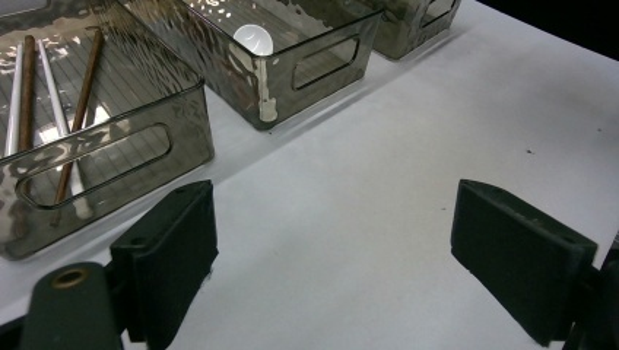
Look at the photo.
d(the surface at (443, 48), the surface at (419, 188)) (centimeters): 24.4
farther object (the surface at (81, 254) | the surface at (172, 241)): surface at (81, 254)
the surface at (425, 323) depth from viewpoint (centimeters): 20.2
